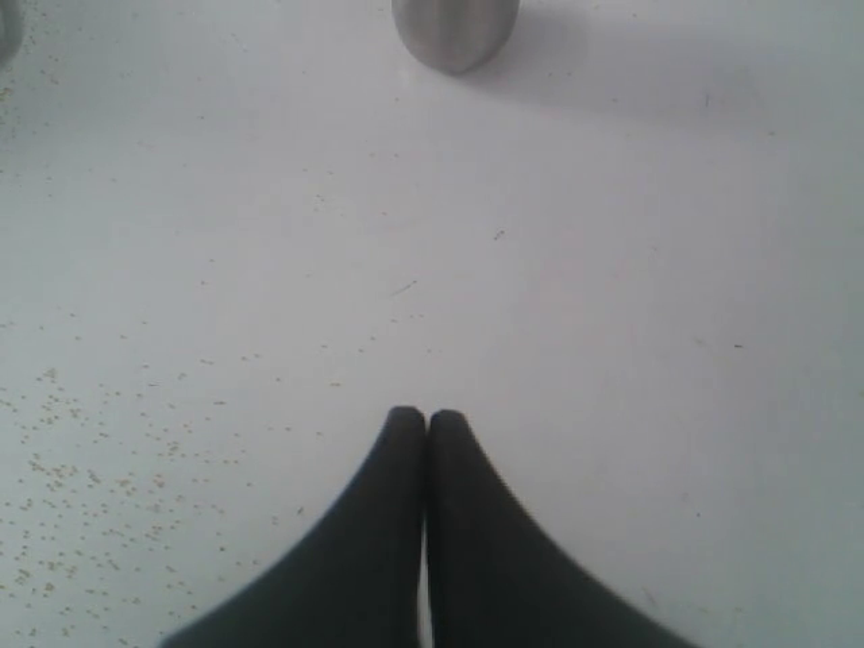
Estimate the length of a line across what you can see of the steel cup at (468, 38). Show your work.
True size: about 6.3 cm
Opposite edges: (401, 38), (508, 38)
Size in the image = 508 - 401 = 107 px
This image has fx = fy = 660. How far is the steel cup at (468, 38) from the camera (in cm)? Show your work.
Distance from the camera = focal length * true size / size in the image = 660 * 6.3 / 107 = 38.9 cm
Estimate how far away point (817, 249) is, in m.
0.38
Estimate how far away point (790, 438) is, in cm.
34.4
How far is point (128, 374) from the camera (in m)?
0.35
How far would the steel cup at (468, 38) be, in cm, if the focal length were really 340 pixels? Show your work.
Distance from the camera = focal length * true size / size in the image = 340 * 6.3 / 107 = 20.0 cm
